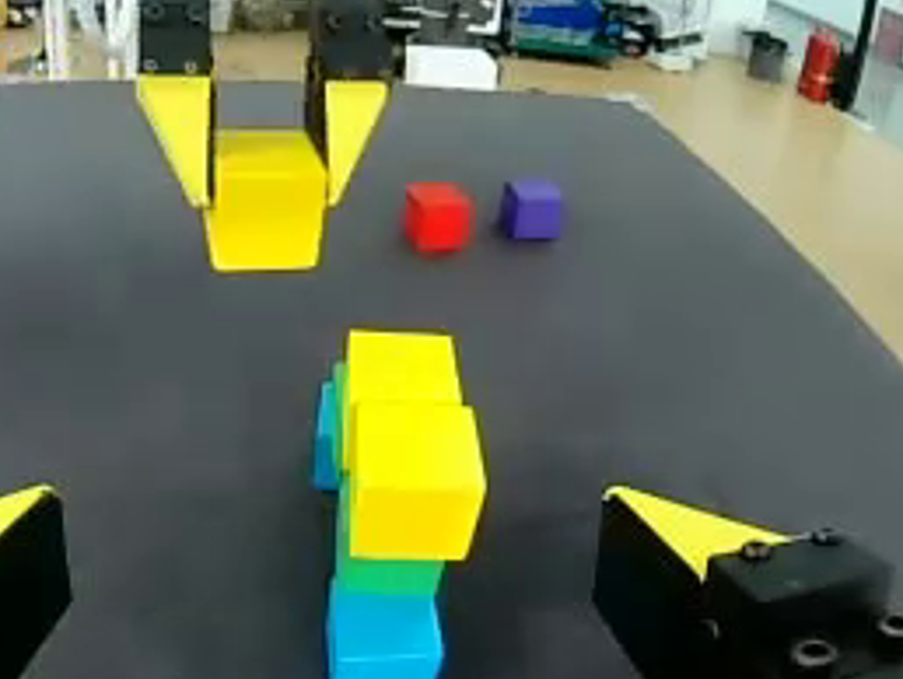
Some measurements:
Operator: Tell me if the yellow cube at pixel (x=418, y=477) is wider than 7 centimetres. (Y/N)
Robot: N
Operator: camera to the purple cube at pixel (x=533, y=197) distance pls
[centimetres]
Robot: Somewhere near 45.1 centimetres.
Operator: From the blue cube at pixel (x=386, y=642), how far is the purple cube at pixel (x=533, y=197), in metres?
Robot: roughly 0.318 metres
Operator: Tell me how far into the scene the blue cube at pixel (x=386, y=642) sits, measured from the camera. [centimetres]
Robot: 18.4 centimetres or so.
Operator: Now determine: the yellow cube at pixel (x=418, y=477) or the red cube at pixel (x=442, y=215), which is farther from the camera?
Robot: That's the red cube.
